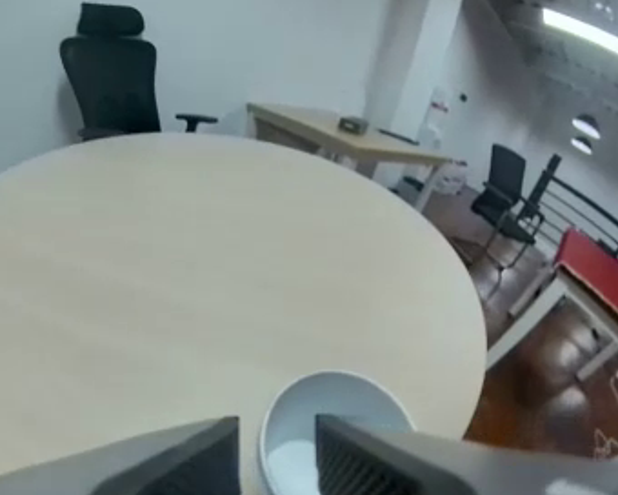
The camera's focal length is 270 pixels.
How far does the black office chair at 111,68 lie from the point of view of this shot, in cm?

89.1 cm.

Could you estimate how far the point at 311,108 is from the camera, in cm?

184.6 cm.

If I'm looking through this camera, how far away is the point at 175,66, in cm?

117.2 cm.

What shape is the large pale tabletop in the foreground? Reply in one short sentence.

The tabletop is round.

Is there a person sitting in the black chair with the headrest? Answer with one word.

No

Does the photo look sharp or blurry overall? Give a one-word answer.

Blurry

